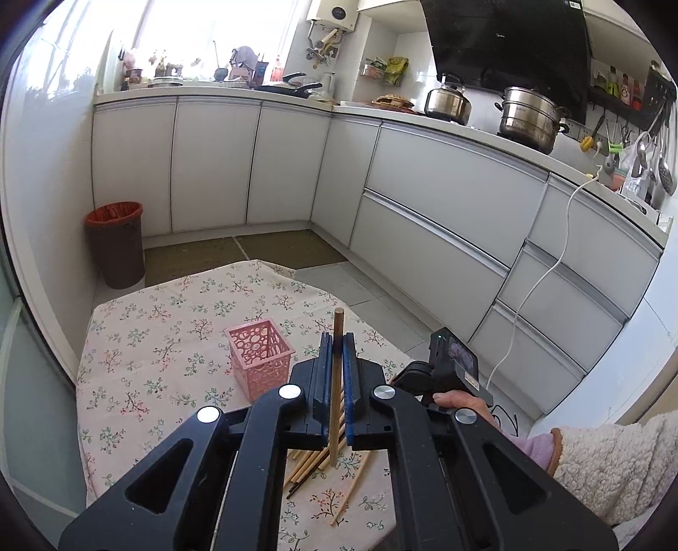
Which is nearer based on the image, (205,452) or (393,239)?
(205,452)

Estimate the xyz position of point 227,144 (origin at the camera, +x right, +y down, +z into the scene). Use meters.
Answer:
(-0.515, -0.613, 1.015)

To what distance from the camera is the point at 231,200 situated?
1.20 m

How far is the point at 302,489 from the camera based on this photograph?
25.7cm

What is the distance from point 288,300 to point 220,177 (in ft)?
2.80

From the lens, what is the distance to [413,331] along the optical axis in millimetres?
1012

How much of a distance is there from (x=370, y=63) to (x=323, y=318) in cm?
169.2

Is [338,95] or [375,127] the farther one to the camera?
[338,95]

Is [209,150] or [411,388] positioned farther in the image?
[209,150]

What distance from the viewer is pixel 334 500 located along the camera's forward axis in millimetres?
249

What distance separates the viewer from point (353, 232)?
1.27 m

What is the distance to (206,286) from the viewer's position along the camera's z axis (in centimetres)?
54.5

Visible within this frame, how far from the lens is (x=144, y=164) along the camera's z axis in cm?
82.0

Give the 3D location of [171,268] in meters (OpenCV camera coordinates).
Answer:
(-0.741, -0.037, 0.983)

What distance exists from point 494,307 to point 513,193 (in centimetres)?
37.1

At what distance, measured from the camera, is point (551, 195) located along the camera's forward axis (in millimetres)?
526

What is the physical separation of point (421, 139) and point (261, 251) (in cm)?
91.0
